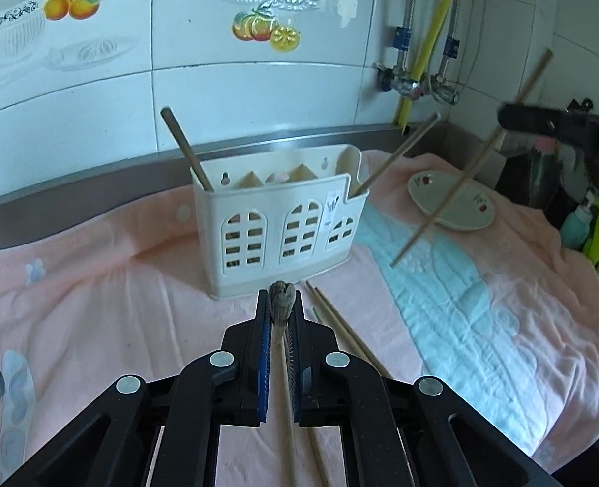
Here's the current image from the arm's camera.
Q: Give me the depth of the pink towel at (x=91, y=298). (in mm) Return JSON.
A: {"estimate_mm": 291}
Q: Give me the depth of the white utensil holder at (x=277, y=220). (in mm) Return JSON.
A: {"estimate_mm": 288}
Q: Give me the depth of point (x=118, y=420). (in mm) Return JSON.
A: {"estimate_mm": 47}
Q: Give me the depth of point (x=21, y=247). (in mm) Return JSON.
A: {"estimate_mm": 265}
